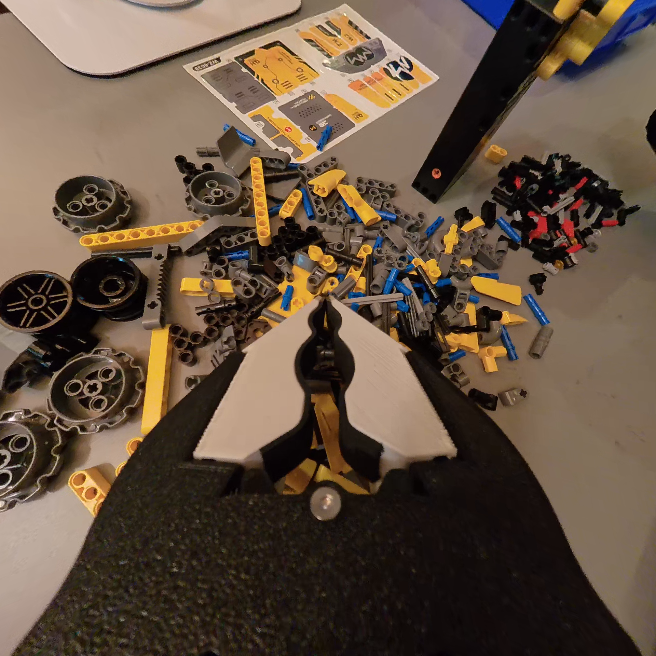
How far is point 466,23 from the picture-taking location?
1.011 feet

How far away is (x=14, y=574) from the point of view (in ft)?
0.368

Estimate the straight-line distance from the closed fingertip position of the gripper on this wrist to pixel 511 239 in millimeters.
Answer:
160

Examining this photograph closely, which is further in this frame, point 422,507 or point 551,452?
point 551,452

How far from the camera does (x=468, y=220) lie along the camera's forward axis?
0.213 m

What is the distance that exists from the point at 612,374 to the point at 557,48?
0.647ft

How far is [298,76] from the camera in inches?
9.35

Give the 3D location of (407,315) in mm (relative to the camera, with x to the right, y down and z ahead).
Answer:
(48, -7, 166)

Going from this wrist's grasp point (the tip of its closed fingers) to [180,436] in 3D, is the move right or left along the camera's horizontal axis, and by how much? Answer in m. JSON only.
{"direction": "left", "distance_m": 0.036}

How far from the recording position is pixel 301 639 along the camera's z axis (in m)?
0.038

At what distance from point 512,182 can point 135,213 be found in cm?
28.6

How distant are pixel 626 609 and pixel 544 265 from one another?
20.5cm

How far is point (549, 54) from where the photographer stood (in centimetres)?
13.9

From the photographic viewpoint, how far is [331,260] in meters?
0.163

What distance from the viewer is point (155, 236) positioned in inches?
6.35

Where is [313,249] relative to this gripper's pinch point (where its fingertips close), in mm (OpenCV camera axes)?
(-9, -33, 13)

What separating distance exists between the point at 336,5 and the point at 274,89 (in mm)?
151

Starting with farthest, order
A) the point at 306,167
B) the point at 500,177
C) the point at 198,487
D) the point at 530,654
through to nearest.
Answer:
1. the point at 500,177
2. the point at 306,167
3. the point at 198,487
4. the point at 530,654

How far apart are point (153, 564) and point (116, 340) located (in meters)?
0.137

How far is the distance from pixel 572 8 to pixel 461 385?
176mm

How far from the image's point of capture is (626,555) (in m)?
0.152

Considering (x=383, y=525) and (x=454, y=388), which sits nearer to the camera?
(x=383, y=525)

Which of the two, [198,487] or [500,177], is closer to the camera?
[198,487]

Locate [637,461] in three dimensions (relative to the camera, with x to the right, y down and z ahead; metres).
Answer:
(0.193, 0.083, 0.171)

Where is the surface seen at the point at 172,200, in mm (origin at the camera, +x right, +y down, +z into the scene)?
(-101, -83, 180)

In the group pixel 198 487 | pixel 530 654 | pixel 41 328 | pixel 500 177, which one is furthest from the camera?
pixel 500 177

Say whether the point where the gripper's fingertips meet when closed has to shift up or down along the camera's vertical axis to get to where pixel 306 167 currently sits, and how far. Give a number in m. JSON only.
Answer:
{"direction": "up", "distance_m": 0.100}
